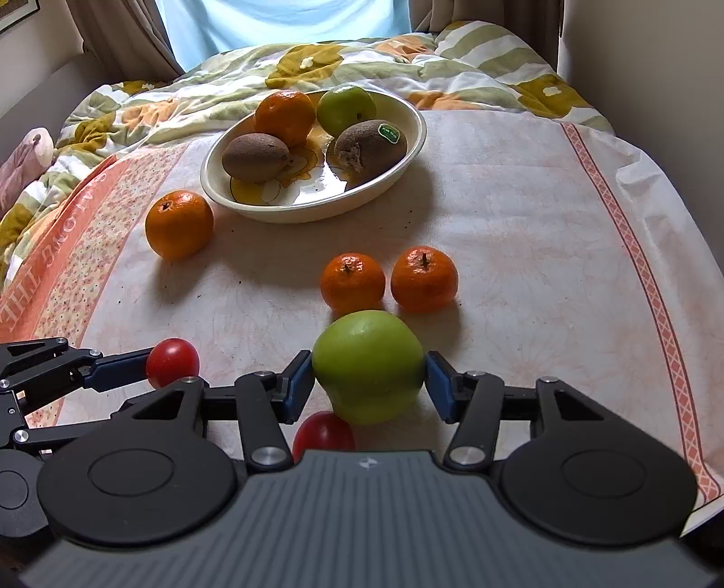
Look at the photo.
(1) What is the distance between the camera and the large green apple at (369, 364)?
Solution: 11.9 centimetres.
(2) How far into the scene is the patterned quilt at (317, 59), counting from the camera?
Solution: 83.6 centimetres.
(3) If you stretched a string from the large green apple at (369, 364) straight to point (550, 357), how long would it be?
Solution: 11.9 centimetres.
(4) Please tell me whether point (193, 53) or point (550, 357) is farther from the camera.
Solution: Point (193, 53).
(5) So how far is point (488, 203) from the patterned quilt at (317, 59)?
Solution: 86.3 centimetres.
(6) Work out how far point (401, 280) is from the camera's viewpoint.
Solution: 18.6 centimetres.
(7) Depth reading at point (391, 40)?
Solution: 96.8 centimetres.
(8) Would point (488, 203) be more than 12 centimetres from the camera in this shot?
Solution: Yes.
